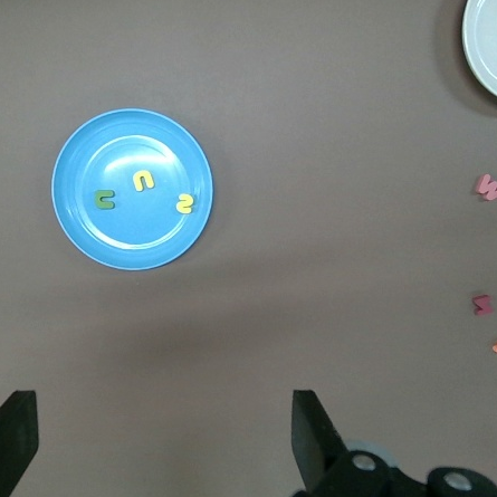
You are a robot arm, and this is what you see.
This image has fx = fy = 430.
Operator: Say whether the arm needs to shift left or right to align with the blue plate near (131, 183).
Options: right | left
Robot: left
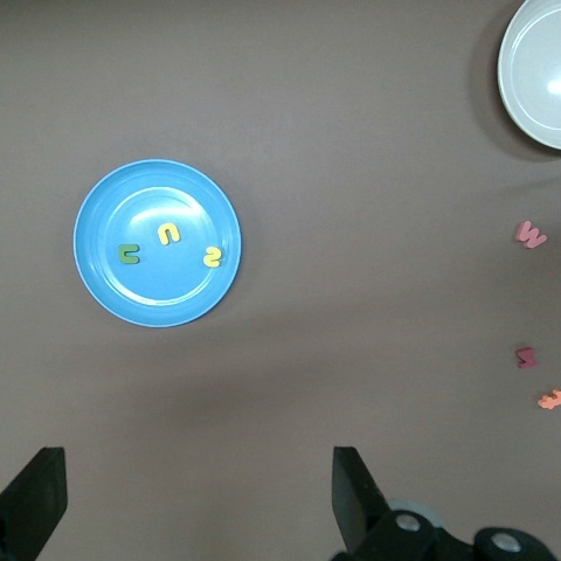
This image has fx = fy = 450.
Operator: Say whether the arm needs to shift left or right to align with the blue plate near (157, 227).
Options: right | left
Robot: left
